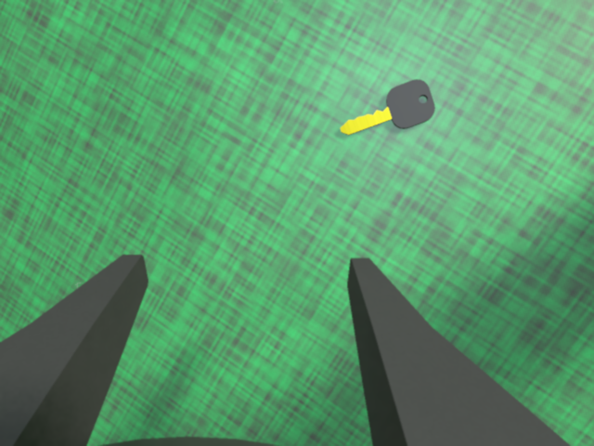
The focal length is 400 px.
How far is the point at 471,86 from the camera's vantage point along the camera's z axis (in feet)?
0.61

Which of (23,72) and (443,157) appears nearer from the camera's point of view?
(443,157)

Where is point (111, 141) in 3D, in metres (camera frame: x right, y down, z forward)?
(-0.103, -0.045, 0.222)

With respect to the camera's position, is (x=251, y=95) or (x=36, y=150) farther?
(x=36, y=150)

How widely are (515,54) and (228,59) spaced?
138 millimetres

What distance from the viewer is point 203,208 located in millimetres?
215

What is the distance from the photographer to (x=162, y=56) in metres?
0.21

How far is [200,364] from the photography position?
0.726 feet

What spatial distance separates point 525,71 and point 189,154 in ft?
0.55

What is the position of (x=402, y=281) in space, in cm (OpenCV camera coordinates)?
(5.2, 2.9, 19.8)

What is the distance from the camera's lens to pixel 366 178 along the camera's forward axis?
0.649 feet

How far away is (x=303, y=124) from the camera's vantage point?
0.20m

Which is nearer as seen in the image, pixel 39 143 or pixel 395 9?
pixel 395 9

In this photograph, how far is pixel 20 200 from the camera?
0.773 feet

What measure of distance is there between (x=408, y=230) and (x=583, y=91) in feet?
0.32

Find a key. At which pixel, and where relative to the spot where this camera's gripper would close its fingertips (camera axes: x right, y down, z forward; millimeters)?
(398, 109), offset (63, -68, 71)

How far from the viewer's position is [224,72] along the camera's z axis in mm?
207

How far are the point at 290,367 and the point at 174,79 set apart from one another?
16.5 cm
